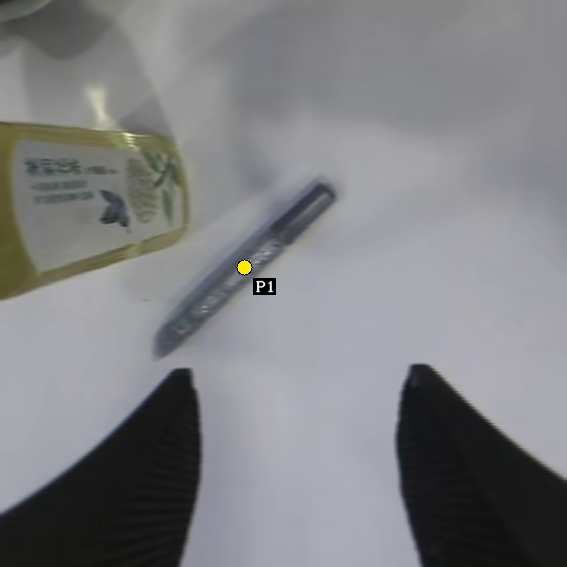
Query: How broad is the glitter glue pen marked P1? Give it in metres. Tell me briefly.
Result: 0.02m or so.
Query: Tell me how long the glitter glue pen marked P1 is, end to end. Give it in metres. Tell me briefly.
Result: around 0.13m
